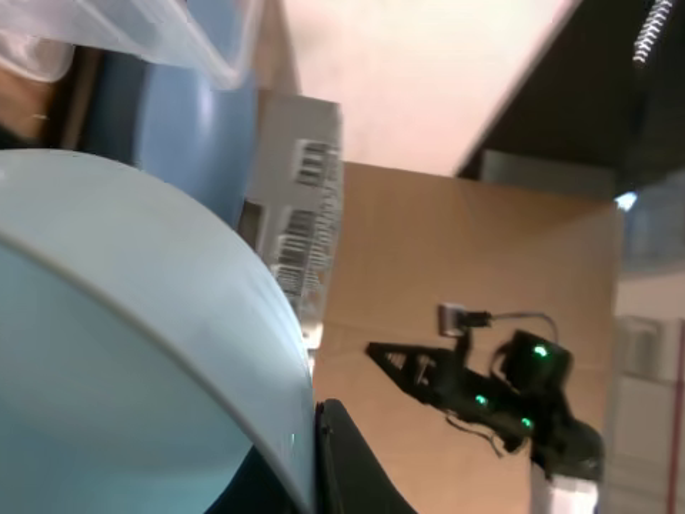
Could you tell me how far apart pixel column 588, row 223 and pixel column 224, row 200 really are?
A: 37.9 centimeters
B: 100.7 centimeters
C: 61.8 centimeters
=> B
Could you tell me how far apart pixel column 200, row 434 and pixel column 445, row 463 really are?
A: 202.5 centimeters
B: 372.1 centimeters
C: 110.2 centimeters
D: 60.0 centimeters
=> C
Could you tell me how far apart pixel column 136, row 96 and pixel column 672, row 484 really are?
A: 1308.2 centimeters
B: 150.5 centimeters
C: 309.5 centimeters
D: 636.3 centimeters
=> C
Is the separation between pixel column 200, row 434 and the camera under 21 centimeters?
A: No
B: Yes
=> B
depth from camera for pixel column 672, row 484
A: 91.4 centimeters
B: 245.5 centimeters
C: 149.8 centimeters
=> B
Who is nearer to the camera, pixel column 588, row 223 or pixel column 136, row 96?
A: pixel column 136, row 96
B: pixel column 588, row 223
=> A
